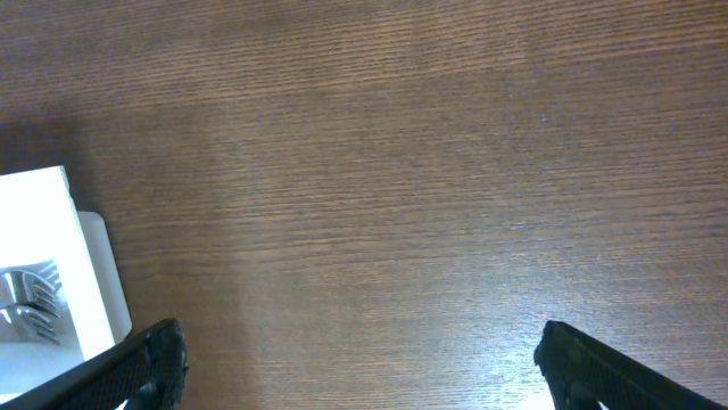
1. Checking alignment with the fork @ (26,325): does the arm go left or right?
left
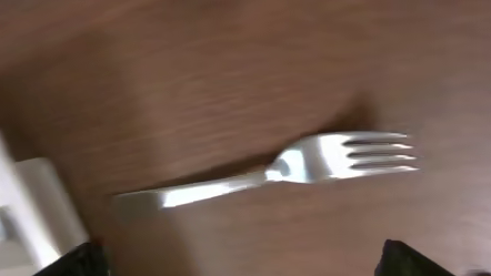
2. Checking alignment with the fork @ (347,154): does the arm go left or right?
right
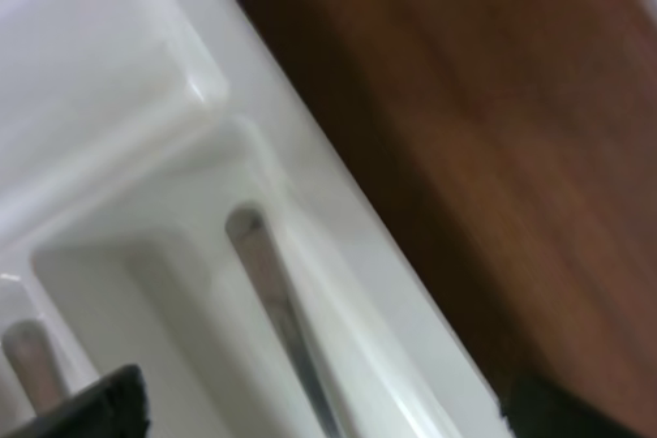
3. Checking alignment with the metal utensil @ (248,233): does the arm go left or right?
left
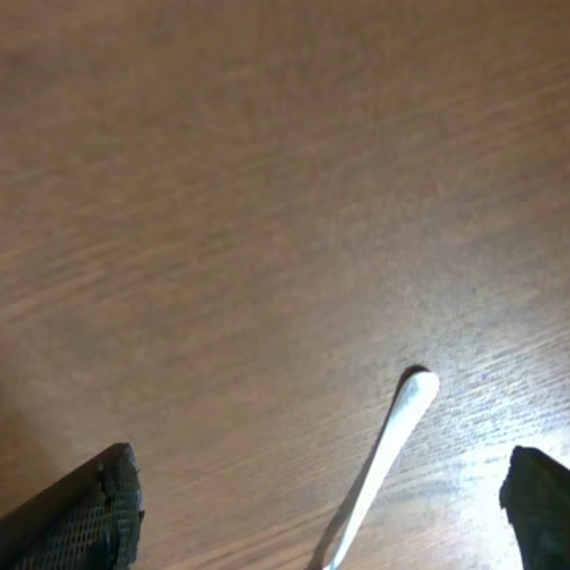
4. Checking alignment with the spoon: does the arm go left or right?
right
